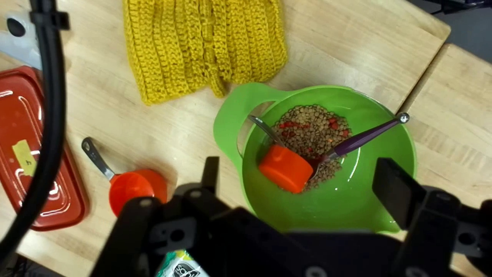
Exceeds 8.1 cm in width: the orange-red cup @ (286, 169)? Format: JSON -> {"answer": false}
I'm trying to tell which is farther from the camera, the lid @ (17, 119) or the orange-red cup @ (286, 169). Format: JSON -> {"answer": "lid"}
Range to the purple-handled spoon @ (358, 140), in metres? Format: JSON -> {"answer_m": 0.311}
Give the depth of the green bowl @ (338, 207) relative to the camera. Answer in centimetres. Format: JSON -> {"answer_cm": 37.4}
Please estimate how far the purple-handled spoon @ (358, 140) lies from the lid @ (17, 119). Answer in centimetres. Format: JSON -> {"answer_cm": 45.7}
